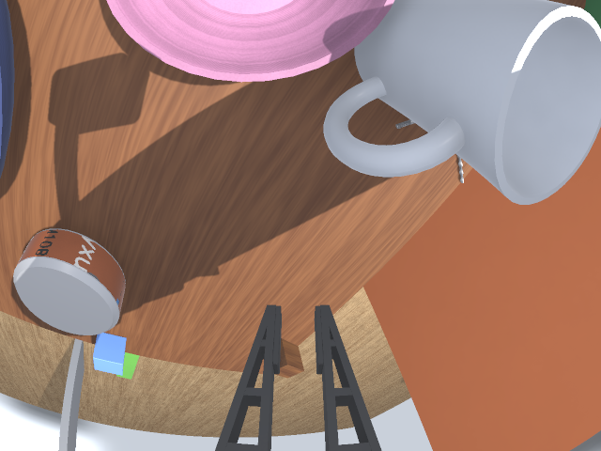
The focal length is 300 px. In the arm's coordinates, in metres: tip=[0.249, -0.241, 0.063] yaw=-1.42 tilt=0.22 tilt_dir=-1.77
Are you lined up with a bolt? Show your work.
Bolt: at (404, 124)
Spot straight below the gripper: (274, 215)
Gap right in the picture ≈ 0.078 m
Gap up in the picture ≈ 0.059 m
Picture right, in the arm's axes = (cos(yaw), sin(yaw)) = (cos(-1.42), sin(-1.42)) = (0.150, -0.989)
Picture up, in the arm's axes = (-sin(yaw), cos(yaw)) = (0.989, 0.150)
Move = gap right × picture right + gap up × picture up = 0.078 × (0.150, -0.989) + 0.059 × (0.989, 0.150) = (0.070, -0.068) m
New position = tip + move = (0.249, -0.241) + (0.070, -0.068) = (0.319, -0.309) m
Distance to move = √(0.070² + (-0.068)²) = 0.098 m
Lined up (within 0.02 m)? 0.098 ≥ 0.02, so no
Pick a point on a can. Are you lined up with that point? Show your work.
Can: at (70, 282)
Spot straight below the gripper: (274, 215)
Gap right in the picture ≈ -0.133 m
Gap up in the picture ≈ -0.002 m
Picture right, in the arm's axes = (cos(yaw), sin(yaw)) = (cos(-1.42), sin(-1.42)) = (0.150, -0.989)
Picture up, in the arm's axes = (-sin(yaw), cos(yaw)) = (0.989, 0.150)
Move = gap right × picture right + gap up × picture up = -0.133 × (0.150, -0.989) + (-0.002) × (0.989, 0.150) = (-0.022, 0.131) m
New position = tip + move = (0.249, -0.241) + (-0.022, 0.131) = (0.227, -0.110) m
Distance to move = √((-0.022)² + 0.131²) = 0.133 m
Lined up (within 0.02 m)? 0.133 ≥ 0.02, so no
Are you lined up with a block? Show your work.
Block: at (289, 360)
Spot straight below the gripper: (274, 215)
Gap right in the picture ≈ 0.002 m
Gap up in the picture ≈ -0.164 m
Picture right, in the arm's axes = (cos(yaw), sin(yaw)) = (cos(-1.42), sin(-1.42)) = (0.150, -0.989)
Picture up, in the arm's axes = (-sin(yaw), cos(yaw)) = (0.989, 0.150)
Move = gap right × picture right + gap up × picture up = 0.002 × (0.150, -0.989) + (-0.164) × (0.989, 0.150) = (-0.162, -0.027) m
New position = tip + move = (0.249, -0.241) + (-0.162, -0.027) = (0.087, -0.268) m
Distance to move = √((-0.162)² + (-0.027)²) = 0.164 m
Lined up (within 0.02 m)? 0.164 ≥ 0.02, so no
